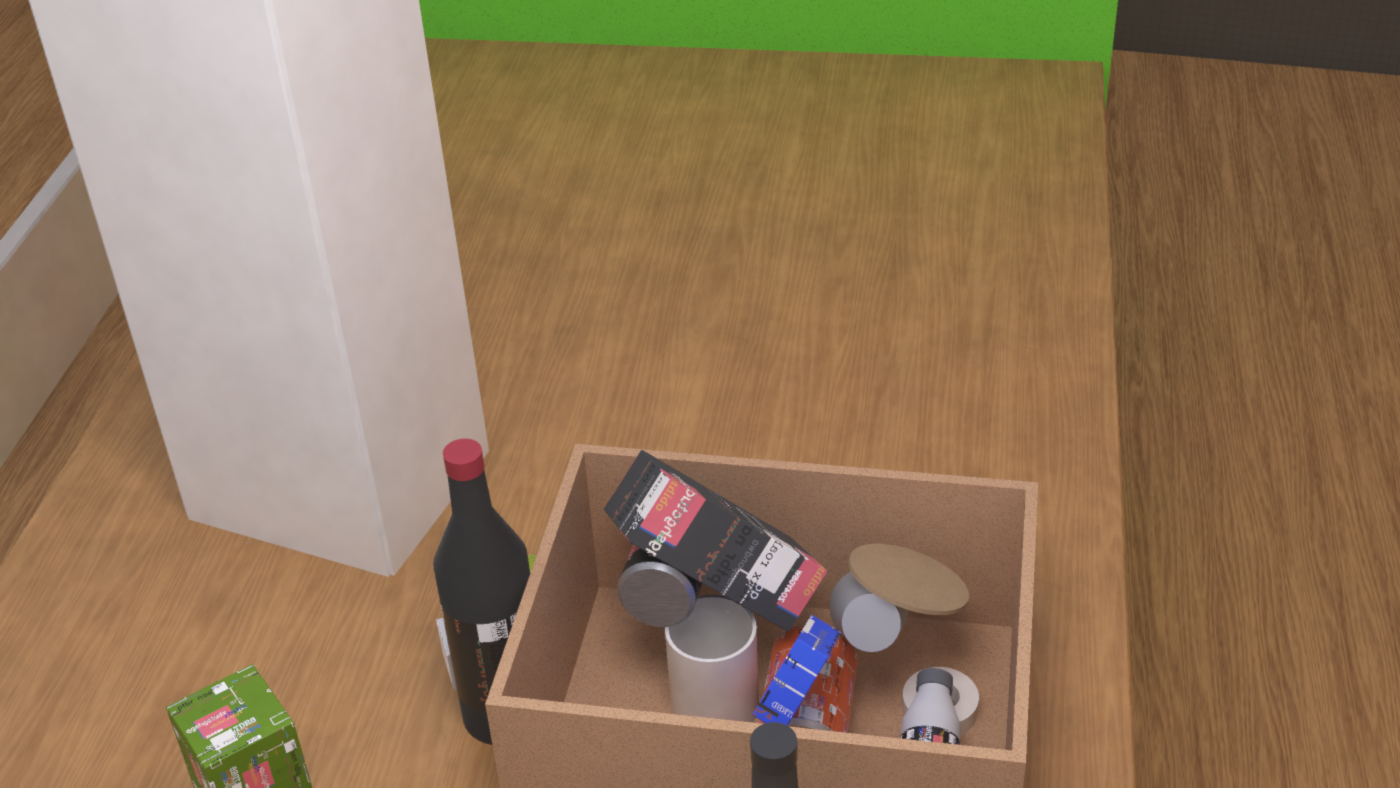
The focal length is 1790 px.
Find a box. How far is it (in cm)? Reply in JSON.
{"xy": [797, 672], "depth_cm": 136.1}
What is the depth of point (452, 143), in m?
2.30
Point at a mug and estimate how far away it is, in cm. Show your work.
Location: (714, 678)
Opposite edges: (667, 660), (756, 658)
Apparent size = √((756 − 667)² + (660 − 658)²) = 89 px
Physical size ≈ 7.3 cm
Depth = focal length × physical size / apparent size = 1790 × 7.3 / 89 = 146.8 cm
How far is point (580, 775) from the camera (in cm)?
137.8
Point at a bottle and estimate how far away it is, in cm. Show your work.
Location: (477, 582)
Opposite edges: (439, 597), (526, 583)
Apparent size = √((526 − 439)² + (597 − 583)²) = 88 px
Physical size ≈ 7.0 cm
Depth = focal length × physical size / apparent size = 1790 × 7.0 / 88 = 142.4 cm
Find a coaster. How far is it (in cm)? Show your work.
Location: (908, 579)
Opposite edges: (850, 557), (967, 601)
Apparent size = √((967 − 850)² + (601 − 557)²) = 125 px
Physical size ≈ 10.2 cm
Depth = focal length × physical size / apparent size = 1790 × 10.2 / 125 = 146.1 cm
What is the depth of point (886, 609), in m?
1.44
